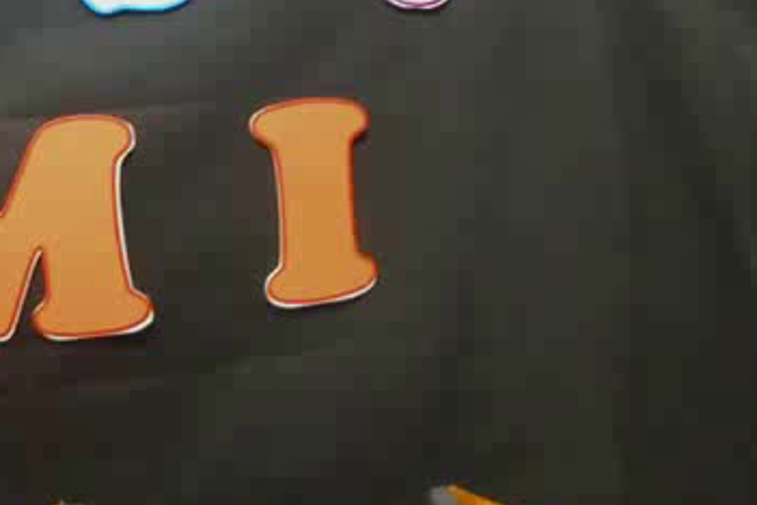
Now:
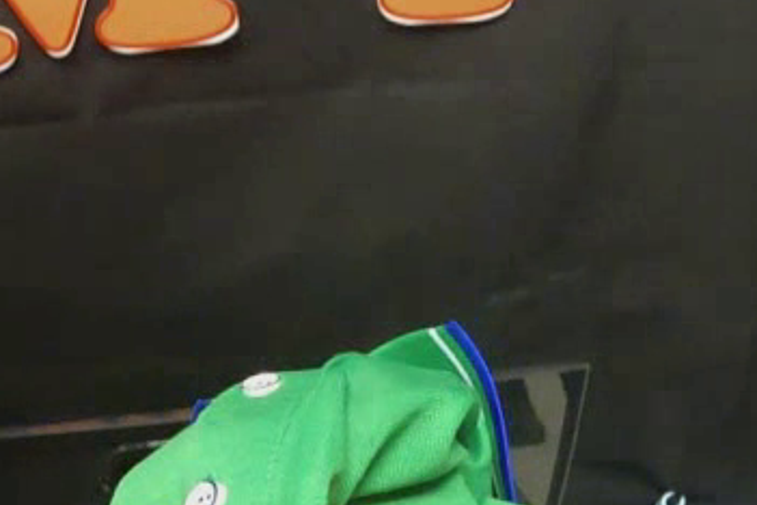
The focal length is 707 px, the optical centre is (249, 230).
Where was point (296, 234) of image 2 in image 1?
[205, 481]
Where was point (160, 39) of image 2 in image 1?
[88, 329]
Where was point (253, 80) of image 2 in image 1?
[164, 359]
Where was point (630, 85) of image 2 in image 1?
[480, 331]
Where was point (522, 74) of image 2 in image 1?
[387, 332]
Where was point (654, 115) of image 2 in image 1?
[503, 352]
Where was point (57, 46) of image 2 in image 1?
out of view
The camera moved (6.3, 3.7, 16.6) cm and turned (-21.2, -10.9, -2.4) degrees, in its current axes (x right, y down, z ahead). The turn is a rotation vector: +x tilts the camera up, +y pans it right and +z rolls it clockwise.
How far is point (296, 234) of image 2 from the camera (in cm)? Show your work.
Match in image 1: (205, 481)
Lens distortion: too large to triangulate
Estimated depth ≈ 90.9 cm
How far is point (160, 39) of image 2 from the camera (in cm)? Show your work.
Match in image 1: (88, 329)
Lens distortion: too large to triangulate
Estimated depth ≈ 80.2 cm
